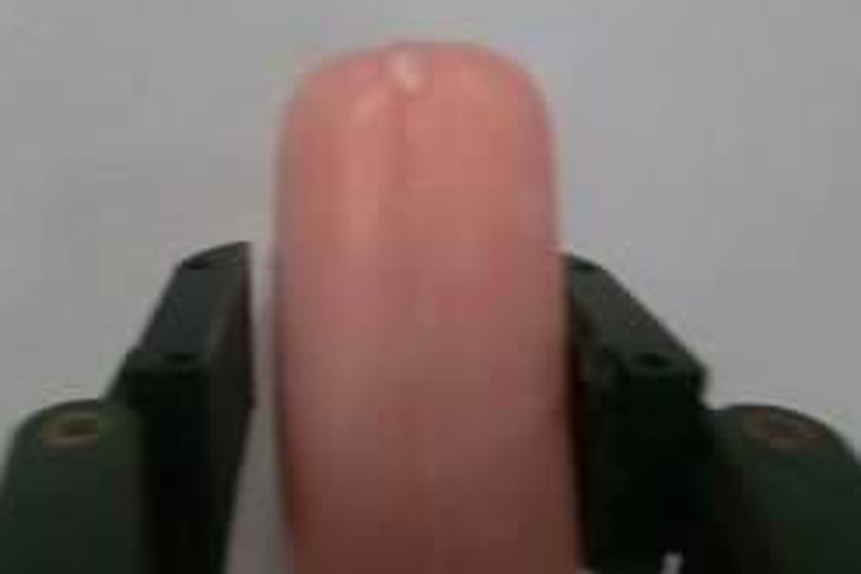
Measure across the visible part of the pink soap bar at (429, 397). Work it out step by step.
Real span ≈ 3.1 cm
Endpoints: (281, 406), (564, 389)
Apparent span = sqrt((564 - 281)^2 + (406 - 389)^2) = 284 px
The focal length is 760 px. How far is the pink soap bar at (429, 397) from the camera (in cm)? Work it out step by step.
Distance = focal length * real span / apparent span = 760 * 3.1 / 284 = 8.3 cm
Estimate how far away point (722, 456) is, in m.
0.072
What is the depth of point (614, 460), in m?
0.078
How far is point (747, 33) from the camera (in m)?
0.141
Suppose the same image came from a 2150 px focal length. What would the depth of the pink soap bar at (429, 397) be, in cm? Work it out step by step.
Distance = focal length * real span / apparent span = 2150 * 3.1 / 284 = 23.5 cm
